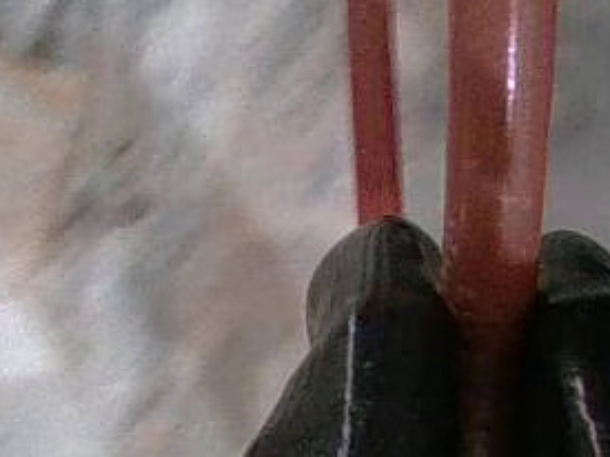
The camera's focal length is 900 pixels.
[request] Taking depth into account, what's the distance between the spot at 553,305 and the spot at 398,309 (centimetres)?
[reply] 1.4
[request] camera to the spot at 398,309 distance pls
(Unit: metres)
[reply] 0.075
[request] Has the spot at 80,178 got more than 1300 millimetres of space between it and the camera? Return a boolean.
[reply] false
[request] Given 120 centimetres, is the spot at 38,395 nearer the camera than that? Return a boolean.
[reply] true
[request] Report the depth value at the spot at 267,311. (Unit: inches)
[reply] 30.0
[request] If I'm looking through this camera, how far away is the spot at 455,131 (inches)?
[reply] 3.0
